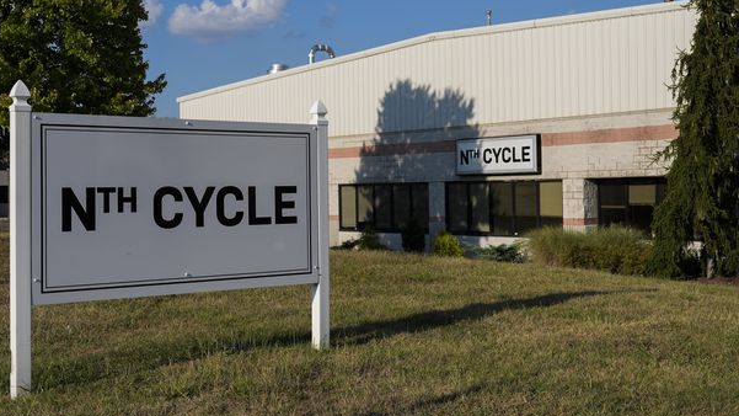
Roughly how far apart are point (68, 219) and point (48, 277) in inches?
19.0

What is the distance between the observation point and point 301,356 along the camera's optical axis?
753cm

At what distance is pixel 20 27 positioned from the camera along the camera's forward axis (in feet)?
67.0

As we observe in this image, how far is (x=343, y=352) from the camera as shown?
7.67 meters

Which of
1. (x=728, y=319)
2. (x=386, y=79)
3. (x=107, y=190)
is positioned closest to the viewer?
(x=107, y=190)

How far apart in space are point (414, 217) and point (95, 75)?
11174 millimetres

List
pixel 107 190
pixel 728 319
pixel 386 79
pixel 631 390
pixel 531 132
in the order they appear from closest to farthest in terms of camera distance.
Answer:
1. pixel 631 390
2. pixel 107 190
3. pixel 728 319
4. pixel 531 132
5. pixel 386 79

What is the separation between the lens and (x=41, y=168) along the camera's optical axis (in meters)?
6.88

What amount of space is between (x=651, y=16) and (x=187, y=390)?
18.7 metres

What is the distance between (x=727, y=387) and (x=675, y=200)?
13.7 metres

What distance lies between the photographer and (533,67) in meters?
24.7

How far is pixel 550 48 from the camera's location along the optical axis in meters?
24.2

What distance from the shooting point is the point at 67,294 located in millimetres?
7016

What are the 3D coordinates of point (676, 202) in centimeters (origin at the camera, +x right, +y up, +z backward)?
(688, 12, -1918)

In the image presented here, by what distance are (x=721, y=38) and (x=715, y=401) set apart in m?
15.0

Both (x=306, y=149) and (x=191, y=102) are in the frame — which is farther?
(x=191, y=102)

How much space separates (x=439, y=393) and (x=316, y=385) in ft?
3.18

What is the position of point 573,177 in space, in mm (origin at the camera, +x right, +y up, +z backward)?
(5576, 822, -23449)

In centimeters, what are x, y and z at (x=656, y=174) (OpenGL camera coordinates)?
(728, 86, -2174)

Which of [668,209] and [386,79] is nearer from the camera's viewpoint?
[668,209]

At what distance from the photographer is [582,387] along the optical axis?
6.32 metres

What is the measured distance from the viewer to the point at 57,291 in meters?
6.97

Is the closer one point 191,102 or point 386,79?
point 386,79
